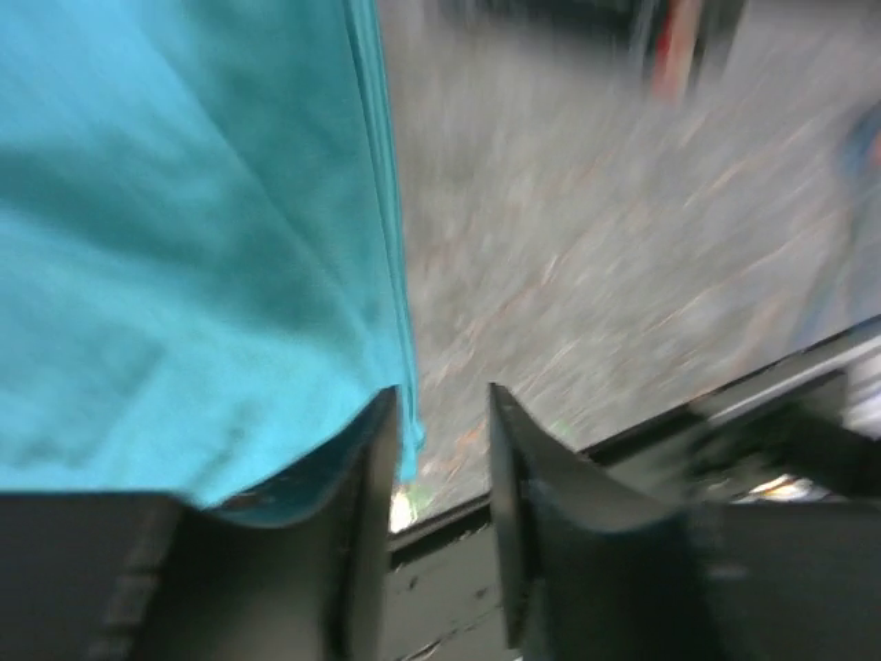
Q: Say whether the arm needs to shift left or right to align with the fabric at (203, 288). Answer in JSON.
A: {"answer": "left"}
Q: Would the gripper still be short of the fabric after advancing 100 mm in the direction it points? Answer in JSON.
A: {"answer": false}
